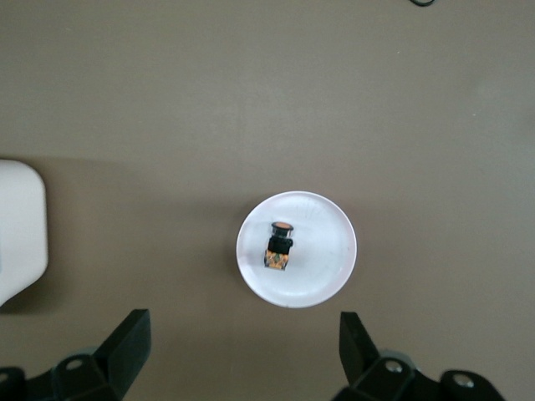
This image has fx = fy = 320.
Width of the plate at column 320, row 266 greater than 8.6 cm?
Yes
